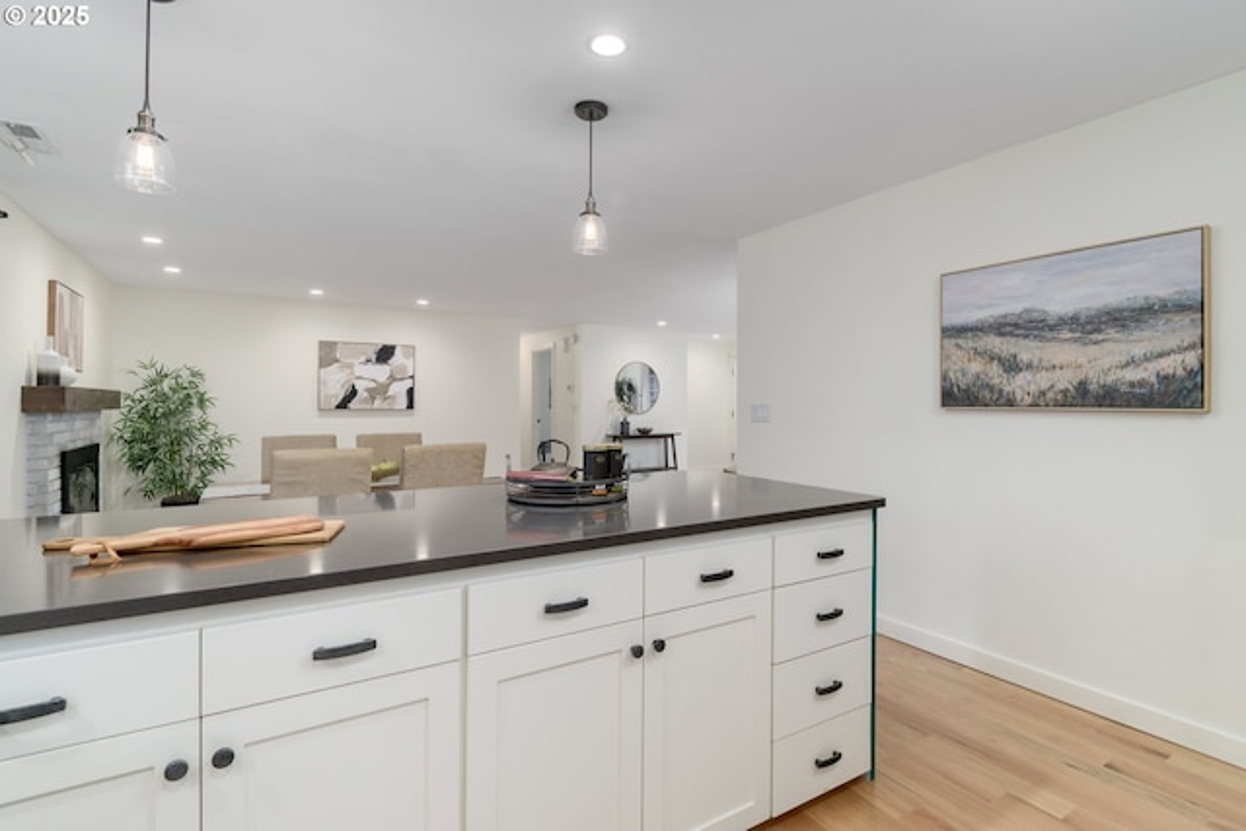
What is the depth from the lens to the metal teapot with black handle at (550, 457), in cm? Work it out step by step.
Opposite edges: (533, 468), (575, 468)
Actual size parallel to the image plane ≈ 15.2 cm
Size in the image = 575 − 533 = 42 px
Focal length ≈ 590 px
Depth = focal length × actual size / size in the image = 590 × 15.2 / 42 = 213.5 cm
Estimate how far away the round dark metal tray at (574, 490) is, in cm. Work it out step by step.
Opposite edges: (505, 490), (628, 490)
Actual size parallel to the image plane ≈ 37.3 cm
Size in the image = 628 − 505 = 123 px
Depth = focal length × actual size / size in the image = 590 × 37.3 / 123 = 178.9 cm
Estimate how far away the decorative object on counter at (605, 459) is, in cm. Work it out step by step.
Opposite edges: (582, 462), (624, 462)
Actual size parallel to the image plane ≈ 13.5 cm
Size in the image = 624 − 582 = 42 px
Depth = focal length × actual size / size in the image = 590 × 13.5 / 42 = 189.6 cm
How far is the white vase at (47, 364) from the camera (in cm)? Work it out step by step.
Opposite edges: (50, 337), (48, 386)
Actual size parallel to the image plane ≈ 29.8 cm
Size in the image = √((50 − 48)² + (386 − 337)²) = 49 px
Depth = focal length × actual size / size in the image = 590 × 29.8 / 49 = 358.8 cm
